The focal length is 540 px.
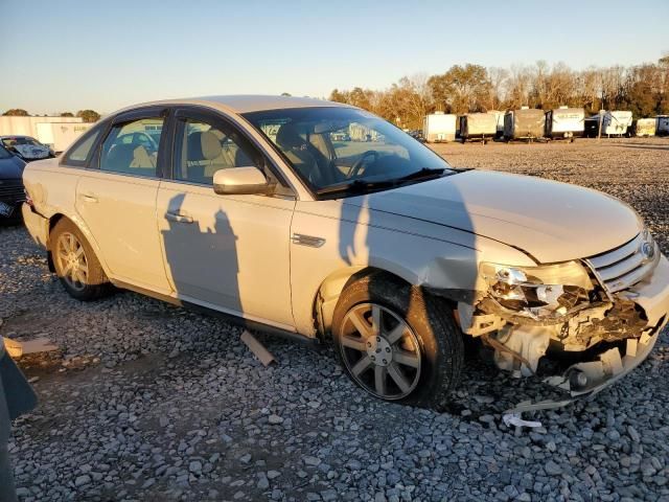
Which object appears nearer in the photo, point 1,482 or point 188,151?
point 1,482

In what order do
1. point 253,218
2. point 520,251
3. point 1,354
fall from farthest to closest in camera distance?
point 253,218 > point 520,251 > point 1,354

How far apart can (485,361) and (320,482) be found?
45.4 inches

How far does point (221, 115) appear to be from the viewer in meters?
3.96

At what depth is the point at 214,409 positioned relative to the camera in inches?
133

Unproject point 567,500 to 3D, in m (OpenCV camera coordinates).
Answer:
(1.06, 1.14, 2.48)

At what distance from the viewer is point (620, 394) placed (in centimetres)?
334

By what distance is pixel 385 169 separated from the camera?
3.92 metres

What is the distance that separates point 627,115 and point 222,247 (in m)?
53.4

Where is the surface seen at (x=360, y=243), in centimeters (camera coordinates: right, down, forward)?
(15, -5, 313)

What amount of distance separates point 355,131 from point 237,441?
2500mm

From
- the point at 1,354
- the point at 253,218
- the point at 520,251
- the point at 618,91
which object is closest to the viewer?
the point at 1,354

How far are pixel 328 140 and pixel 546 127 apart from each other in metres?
47.3

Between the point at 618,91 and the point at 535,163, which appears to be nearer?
the point at 535,163

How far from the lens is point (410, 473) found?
2.71 meters

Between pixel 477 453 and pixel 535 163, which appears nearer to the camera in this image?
pixel 477 453

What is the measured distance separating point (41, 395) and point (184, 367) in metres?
0.94

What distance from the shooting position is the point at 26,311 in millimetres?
5270

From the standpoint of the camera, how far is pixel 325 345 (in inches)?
142

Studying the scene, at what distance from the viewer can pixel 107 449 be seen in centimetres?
303

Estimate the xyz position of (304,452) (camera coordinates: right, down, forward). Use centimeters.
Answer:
(-16, 108, 292)

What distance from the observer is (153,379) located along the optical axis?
3811 millimetres

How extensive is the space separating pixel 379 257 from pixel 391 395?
875mm
